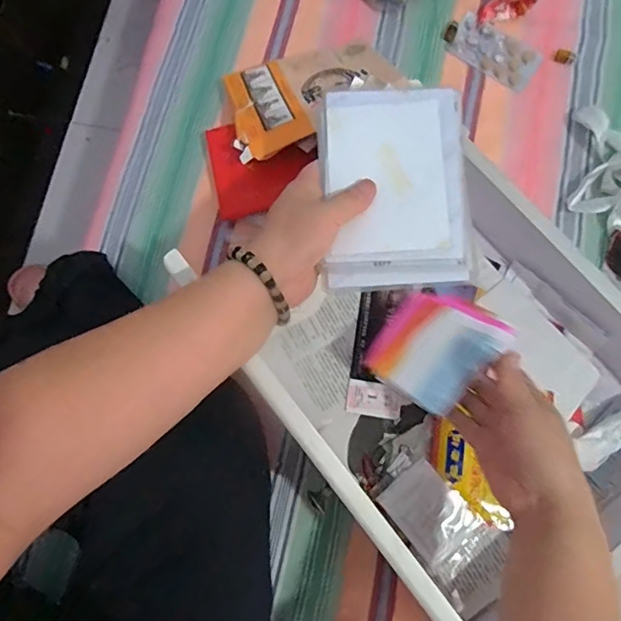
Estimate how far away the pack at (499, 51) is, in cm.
61.7
